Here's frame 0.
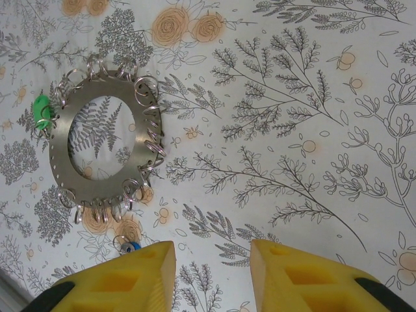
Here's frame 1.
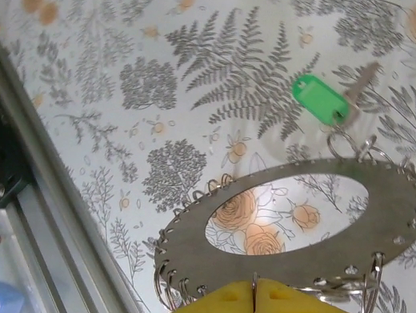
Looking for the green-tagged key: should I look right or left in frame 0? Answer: left
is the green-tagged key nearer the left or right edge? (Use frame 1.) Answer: right
